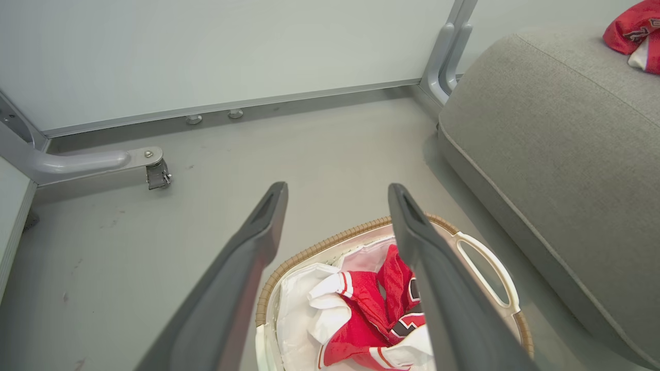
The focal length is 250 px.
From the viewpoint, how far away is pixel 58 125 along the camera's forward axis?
1.560ft

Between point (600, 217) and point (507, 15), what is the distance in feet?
2.15

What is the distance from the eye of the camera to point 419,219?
0.291ft

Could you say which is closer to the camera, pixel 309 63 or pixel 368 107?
pixel 309 63

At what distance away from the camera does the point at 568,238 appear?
0.37m

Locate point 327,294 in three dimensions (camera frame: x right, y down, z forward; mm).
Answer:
(-4, 154, 327)

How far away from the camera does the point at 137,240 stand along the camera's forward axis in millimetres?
446

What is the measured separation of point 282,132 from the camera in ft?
2.17

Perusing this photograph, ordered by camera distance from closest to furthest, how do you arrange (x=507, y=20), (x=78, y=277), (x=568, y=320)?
(x=78, y=277) < (x=568, y=320) < (x=507, y=20)

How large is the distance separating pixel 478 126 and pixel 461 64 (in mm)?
432

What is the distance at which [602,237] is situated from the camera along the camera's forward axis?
0.33 m

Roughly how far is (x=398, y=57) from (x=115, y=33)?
0.62 m

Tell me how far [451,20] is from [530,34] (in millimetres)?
298

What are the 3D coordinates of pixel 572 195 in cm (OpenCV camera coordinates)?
(35.0, 2.8, 35.2)

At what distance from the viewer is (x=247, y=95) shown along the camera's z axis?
1.951ft

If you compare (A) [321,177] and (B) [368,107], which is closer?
(A) [321,177]

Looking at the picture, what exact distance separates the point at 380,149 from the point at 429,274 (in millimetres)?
608

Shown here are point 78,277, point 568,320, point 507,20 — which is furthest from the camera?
point 507,20

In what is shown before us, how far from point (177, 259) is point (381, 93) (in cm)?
72.5

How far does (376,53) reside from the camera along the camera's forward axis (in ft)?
2.10

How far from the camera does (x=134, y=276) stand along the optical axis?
40.9cm

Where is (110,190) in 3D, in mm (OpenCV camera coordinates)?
(-452, 28, 500)

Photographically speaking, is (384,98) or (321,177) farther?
(384,98)
